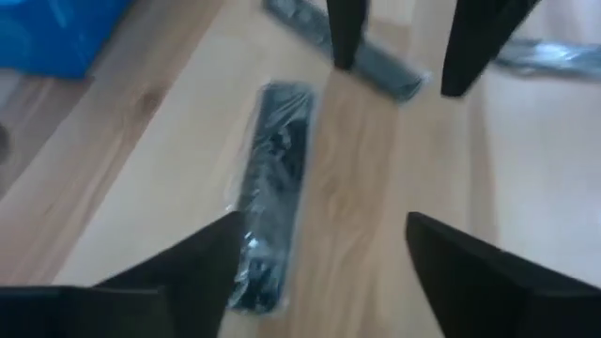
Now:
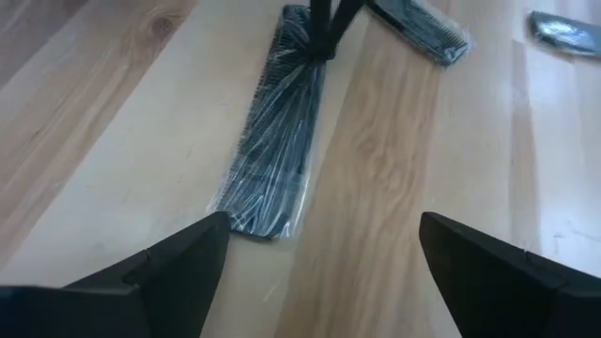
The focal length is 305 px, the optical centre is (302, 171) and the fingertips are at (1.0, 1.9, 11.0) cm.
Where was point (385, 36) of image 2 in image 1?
[344, 79]
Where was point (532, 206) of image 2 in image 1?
[492, 231]
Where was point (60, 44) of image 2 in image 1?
[64, 133]
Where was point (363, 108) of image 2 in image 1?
[326, 152]
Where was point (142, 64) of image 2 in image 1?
[133, 138]
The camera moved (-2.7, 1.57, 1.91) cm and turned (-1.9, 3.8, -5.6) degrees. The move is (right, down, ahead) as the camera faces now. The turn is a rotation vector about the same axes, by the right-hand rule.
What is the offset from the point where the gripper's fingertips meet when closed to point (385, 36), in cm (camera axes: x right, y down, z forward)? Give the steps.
Match in image 1: (344, 79)
Lens distortion: small
Corrected for the turn = (344, 79) rotated by (1.9, -3.8, 5.6) degrees = (333, 72)
Shift in x = 333 − 385 = -52 px
Pixels from centre = 333 − 302 = 31 px
Depth = (focal length × move right − pixels from centre × move ahead) ÷ shift = (305 × (-2.7) − 31 × 1.91) ÷ (-52) = (-823.5 − 59.21) ÷ (-52) = -882.71 ÷ (-52) = 17.0 cm
Right of the camera = (x − centre x) × depth ÷ focal length = (385 − 302) × 17.0 ÷ 305 = 4.6 cm
Down from the camera = (y − centre y) × depth ÷ focal length = (36 − 171) × 17.0 ÷ 305 = -7.5 cm
From the fingertips = (right, down, depth) − fingertips = (4.6, -7.5, 17.0) − (1.0, 1.9, 11.0) = (3.6, -9.4, 6.0) cm
Between the fingers? no
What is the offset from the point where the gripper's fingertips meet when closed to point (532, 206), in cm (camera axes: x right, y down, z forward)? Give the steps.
Match in image 1: (492, 231)
Lens distortion: small
Corrected for the turn = (492, 231) rotated by (1.9, -3.8, 5.6) degrees = (458, 235)
Shift in x = 458 − 532 = -74 px
Pixels from centre = 458 − 302 = 156 px
Depth = (focal length × move right − pixels from centre × move ahead) ÷ shift = (305 × (-2.7) − 156 × 1.91) ÷ (-74) = (-823.5 − 297.96) ÷ (-74) = -1121.46 ÷ (-74) = 15.2 cm
Right of the camera ≈ 11.7 cm
Down from the camera ≈ 1.7 cm
From the fingertips = (right, down, depth) − fingertips = (11.7, 1.7, 15.2) − (1.0, 1.9, 11.0) = (10.7, -0.2, 4.2) cm
Between the fingers? no
